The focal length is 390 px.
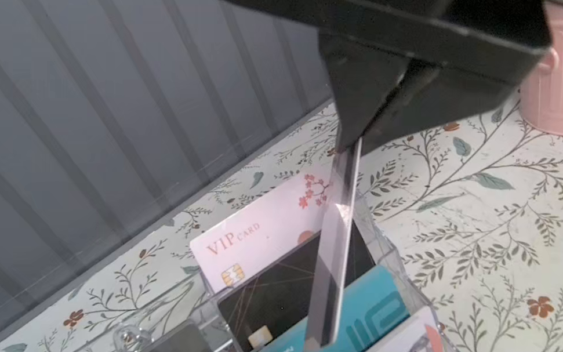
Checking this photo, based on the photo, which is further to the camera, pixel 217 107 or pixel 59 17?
pixel 217 107

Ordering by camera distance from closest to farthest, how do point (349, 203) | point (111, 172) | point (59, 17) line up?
point (349, 203), point (59, 17), point (111, 172)

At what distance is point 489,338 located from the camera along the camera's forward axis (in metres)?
0.235

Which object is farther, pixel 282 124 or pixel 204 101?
pixel 282 124

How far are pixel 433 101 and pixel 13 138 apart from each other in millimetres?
423

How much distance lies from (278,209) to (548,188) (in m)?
0.223

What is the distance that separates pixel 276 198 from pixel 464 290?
5.76 inches

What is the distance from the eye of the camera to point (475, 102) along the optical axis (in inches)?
3.50

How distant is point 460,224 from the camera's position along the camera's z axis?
0.303 meters

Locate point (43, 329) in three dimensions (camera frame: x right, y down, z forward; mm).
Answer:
(-226, 137, 395)

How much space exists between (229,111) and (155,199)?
0.446 feet

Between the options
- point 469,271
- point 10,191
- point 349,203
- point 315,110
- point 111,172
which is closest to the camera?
point 349,203

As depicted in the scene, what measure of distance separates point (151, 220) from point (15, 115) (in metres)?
0.177

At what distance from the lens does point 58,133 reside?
0.414m

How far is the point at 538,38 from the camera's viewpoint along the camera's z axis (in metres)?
0.073

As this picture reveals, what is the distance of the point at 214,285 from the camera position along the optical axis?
22.4 centimetres

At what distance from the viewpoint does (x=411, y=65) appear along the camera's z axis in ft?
0.294

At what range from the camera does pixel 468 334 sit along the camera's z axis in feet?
0.790

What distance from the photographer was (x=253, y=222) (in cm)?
23.0

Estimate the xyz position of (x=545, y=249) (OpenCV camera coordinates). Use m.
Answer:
(0.186, 0.048, 0.261)

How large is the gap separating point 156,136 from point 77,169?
8.7 cm

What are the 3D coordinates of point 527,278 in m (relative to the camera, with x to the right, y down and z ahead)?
(0.165, 0.064, 0.251)

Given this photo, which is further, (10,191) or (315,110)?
(315,110)
